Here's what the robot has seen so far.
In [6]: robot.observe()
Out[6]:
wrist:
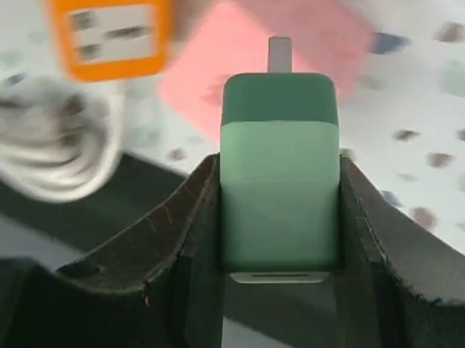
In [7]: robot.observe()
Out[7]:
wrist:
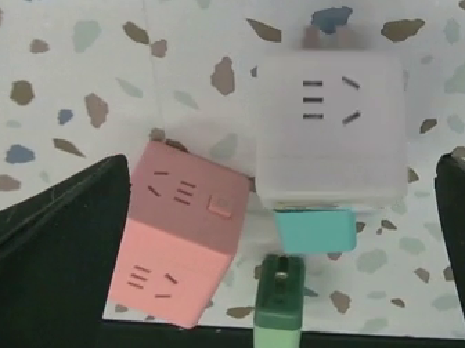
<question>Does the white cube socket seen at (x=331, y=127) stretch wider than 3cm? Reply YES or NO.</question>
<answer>YES</answer>
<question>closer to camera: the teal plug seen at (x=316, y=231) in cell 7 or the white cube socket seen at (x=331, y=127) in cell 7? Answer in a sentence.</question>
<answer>The white cube socket is the nearer one.</answer>
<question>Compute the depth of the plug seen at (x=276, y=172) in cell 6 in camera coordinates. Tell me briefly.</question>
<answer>Close to 11.9cm.</answer>
